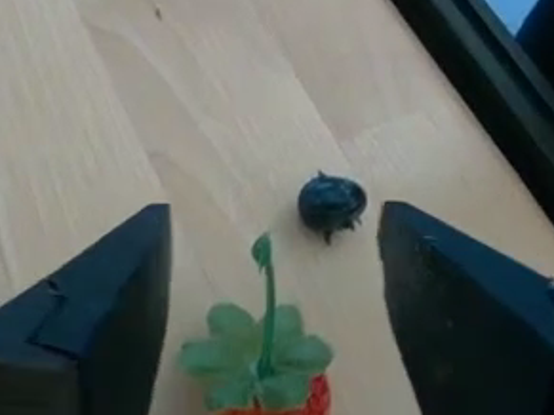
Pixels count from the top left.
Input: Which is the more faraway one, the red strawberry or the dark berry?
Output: The dark berry, by depth.
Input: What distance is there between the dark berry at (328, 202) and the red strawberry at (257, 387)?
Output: Just about 2 inches.
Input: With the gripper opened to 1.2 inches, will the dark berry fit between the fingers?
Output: Yes.
